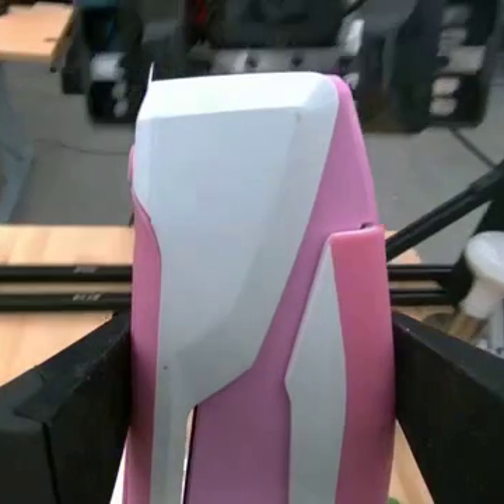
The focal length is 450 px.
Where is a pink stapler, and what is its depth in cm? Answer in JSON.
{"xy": [263, 331], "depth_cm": 8.5}
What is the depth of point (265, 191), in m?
0.081
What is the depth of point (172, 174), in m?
0.081
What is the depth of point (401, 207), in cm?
257.8
